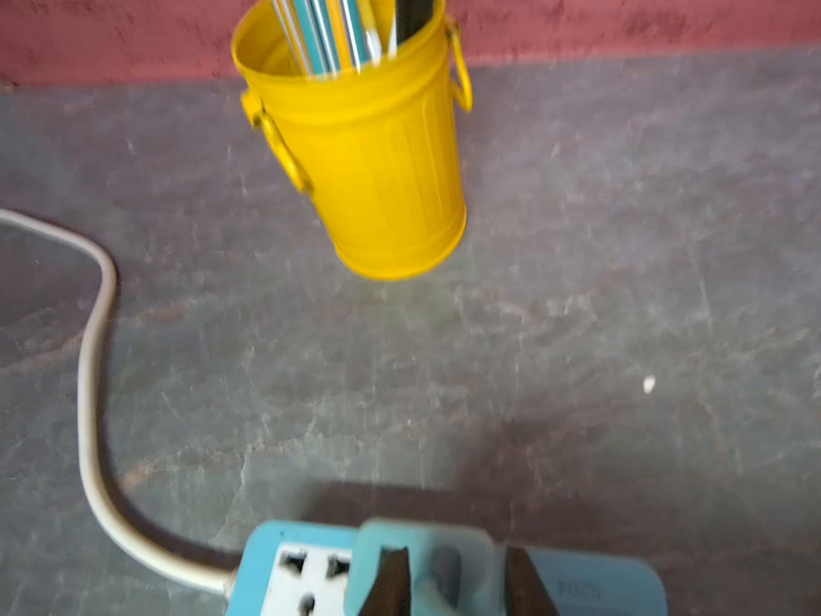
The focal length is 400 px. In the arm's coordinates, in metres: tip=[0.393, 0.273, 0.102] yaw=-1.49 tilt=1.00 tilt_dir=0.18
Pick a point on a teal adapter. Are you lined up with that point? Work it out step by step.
Teal adapter: at (426, 542)
Where the gripper would land if lowered straight down: (493, 586)
Gap right in the picture ≈ -0.011 m
Gap up in the picture ≈ 0.008 m
Picture right, in the arm's axes = (cos(yaw), sin(yaw)) = (cos(-1.49), sin(-1.49)) = (0.081, -0.997)
Picture up, in the arm's axes = (-sin(yaw), cos(yaw)) = (0.997, 0.081)
Move = gap right * picture right + gap up * picture up = -0.011 * (0.081, -0.997) + 0.008 * (0.997, 0.081) = (0.007, 0.012) m
Goal = tip + move = (0.393, 0.273) + (0.007, 0.012) = (0.400, 0.285) m
Length of the move = sqrt(0.007^2 + 0.012^2) = 0.014 m
Lined up (within 0.02 m)? 0.014 < 0.02, so yes
